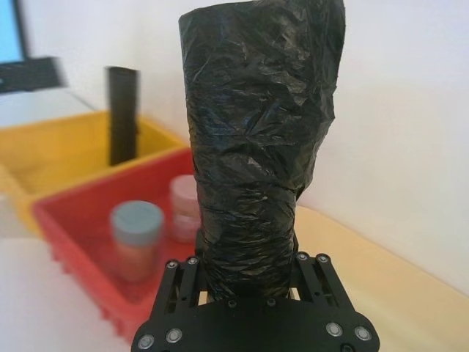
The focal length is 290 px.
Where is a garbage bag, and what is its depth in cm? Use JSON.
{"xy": [261, 60], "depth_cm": 8.9}
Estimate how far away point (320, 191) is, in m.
0.380
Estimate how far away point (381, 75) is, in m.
0.295
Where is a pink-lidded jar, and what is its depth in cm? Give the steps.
Pixel: (183, 187)
Endpoints: (184, 174), (186, 242)
Apparent span = √((186 - 184)² + (242 - 174)²) = 68 px
Real span ≈ 8.6 cm
Distance from the camera = focal length · real span / apparent span = 290 · 8.6 / 68 = 36.7 cm
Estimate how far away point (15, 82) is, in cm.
16.3
